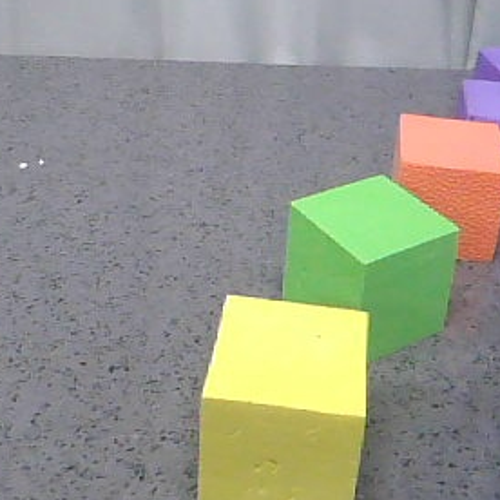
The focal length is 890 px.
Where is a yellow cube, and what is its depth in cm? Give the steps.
Position in the image: (285, 394)
Opposite edges: (201, 402), (364, 423)
Span in the image = √((364 - 201)² + (423 - 402)²) = 164 px
Physical span ≈ 5.9 cm
Depth = focal length × physical span / span in the image = 890 × 5.9 / 164 = 32.0 cm
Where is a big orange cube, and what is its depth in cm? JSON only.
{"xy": [453, 163], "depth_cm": 48.7}
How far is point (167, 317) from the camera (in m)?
0.454
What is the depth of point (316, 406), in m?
0.320
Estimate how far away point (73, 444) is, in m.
0.378
